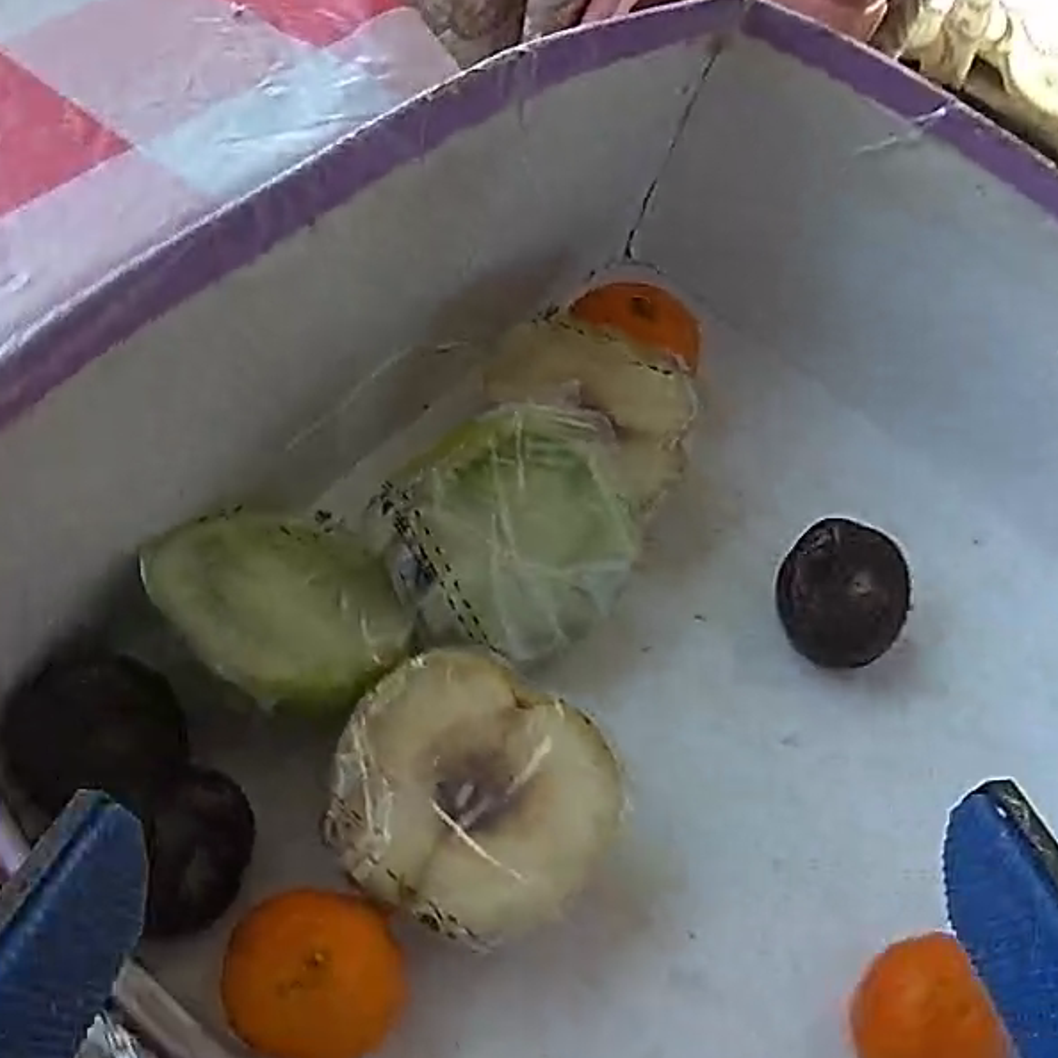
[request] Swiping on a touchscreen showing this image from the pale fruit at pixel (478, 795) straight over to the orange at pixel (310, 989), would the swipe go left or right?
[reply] left
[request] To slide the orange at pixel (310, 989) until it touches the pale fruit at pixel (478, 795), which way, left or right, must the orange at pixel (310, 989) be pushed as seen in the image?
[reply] right
